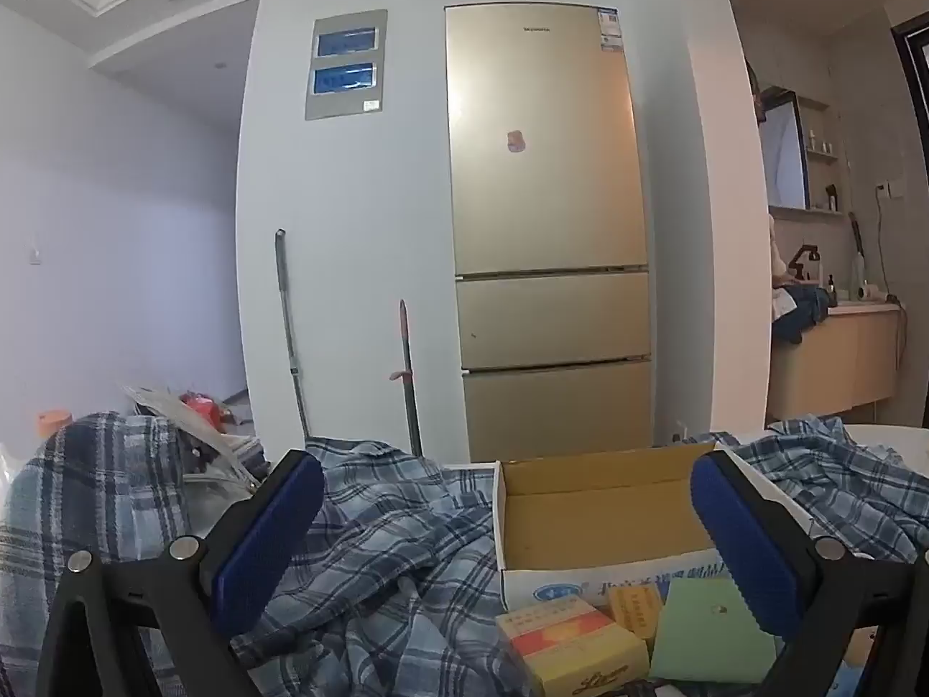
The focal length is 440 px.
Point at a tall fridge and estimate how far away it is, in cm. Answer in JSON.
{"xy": [542, 136], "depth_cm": 110.4}
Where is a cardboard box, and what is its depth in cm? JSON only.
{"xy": [578, 655], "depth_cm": 17.1}
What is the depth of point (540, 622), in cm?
21.5
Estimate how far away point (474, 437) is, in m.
1.175
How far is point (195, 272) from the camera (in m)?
2.756
